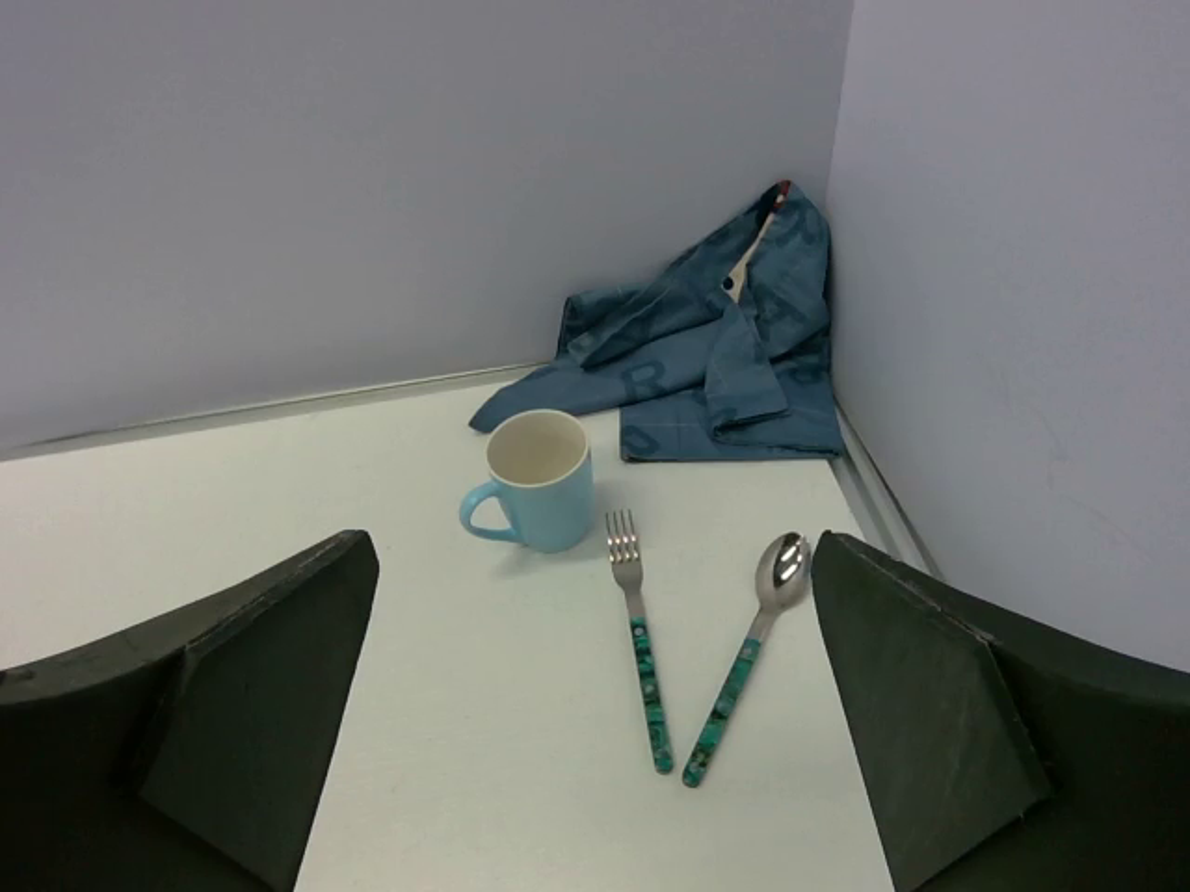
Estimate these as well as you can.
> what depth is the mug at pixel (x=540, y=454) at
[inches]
Its depth is about 23.6 inches.
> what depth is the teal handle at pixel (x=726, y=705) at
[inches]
Its depth is about 19.9 inches.
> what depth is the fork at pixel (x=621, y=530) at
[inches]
Its depth is about 24.7 inches.
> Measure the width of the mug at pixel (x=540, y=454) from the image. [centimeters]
My estimate is 8.3 centimeters.
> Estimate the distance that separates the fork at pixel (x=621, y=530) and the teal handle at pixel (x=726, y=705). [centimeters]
It's about 17.5 centimeters.
